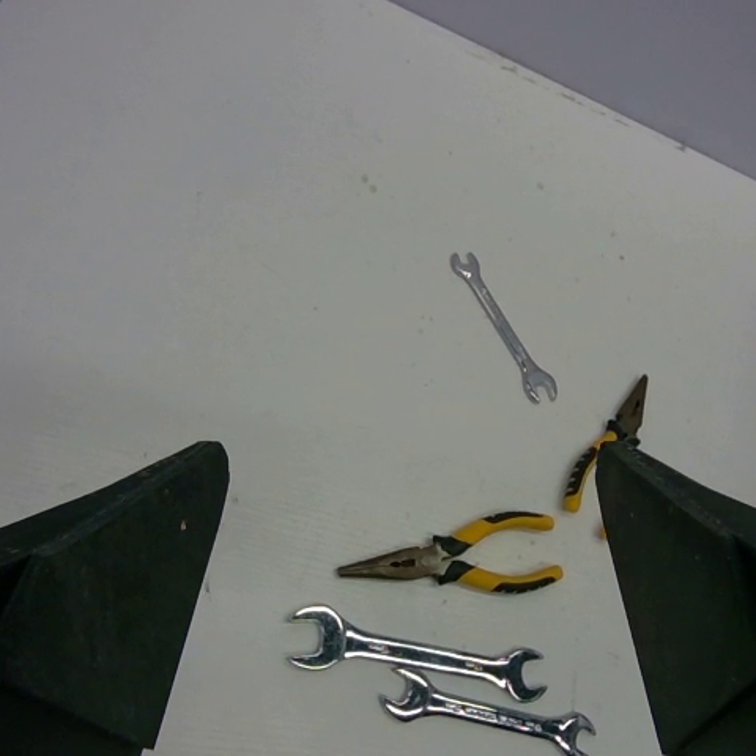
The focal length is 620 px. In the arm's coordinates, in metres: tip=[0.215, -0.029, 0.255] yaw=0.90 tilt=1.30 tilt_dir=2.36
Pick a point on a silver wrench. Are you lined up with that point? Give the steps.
Silver wrench: pixel (421, 701)
Going straight down, the gripper lands at: (268, 569)
Error right in the image ~ 0.103 m
Error up in the image ~ -0.078 m
Image right, in the arm's axes = (cos(yaw), sin(yaw)) = (cos(0.90), sin(0.90)) = (0.622, 0.783)
Image up, in the arm's axes = (-sin(yaw), cos(yaw)) = (-0.783, 0.622)
Move = error right * image right + error up * image up = 0.103 * (0.622, 0.783) + (-0.078) * (-0.783, 0.622) = (0.125, 0.032) m
Goal = tip + move = (0.215, -0.029) + (0.125, 0.032) = (0.340, 0.003) m
Length of the move = sqrt(0.125**2 + 0.032**2) = 0.129 m
Lined up (within 0.02 m)? 0.129 >= 0.02, so no
